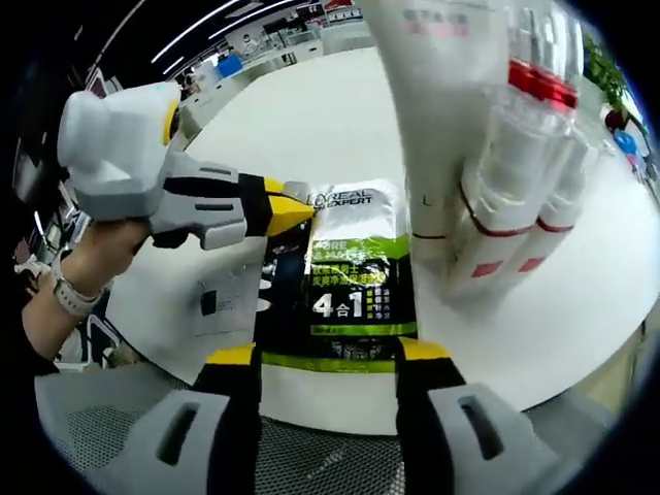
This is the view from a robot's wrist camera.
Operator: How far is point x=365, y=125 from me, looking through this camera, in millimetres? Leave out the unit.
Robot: 252
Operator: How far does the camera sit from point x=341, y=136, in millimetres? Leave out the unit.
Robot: 250
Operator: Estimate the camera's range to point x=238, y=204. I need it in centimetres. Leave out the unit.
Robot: 13.9
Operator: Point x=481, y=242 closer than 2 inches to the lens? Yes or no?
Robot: No.
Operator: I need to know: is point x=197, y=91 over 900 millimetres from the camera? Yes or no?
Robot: Yes.
